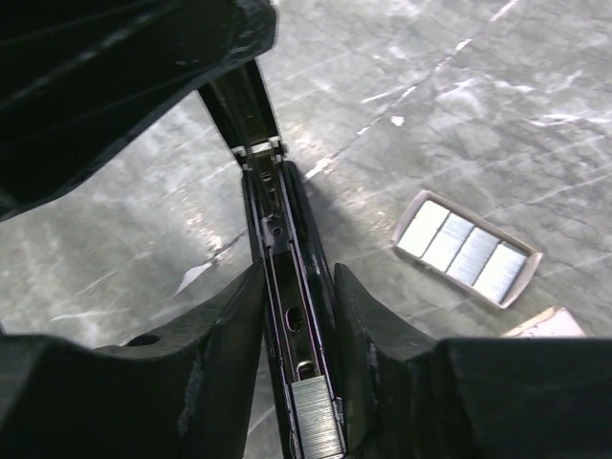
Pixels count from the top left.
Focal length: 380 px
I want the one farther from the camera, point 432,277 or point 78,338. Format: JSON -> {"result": "point 78,338"}
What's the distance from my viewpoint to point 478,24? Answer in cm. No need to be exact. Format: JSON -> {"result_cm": 21}
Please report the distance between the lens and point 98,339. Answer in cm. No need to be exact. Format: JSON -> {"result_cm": 21}
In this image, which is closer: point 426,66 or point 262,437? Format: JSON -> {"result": "point 262,437"}
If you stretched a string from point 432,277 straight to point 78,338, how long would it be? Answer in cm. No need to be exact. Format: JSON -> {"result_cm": 20}
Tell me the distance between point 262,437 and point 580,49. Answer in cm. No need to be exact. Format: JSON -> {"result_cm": 25}
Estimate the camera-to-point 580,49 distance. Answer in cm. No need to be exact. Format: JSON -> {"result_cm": 19}
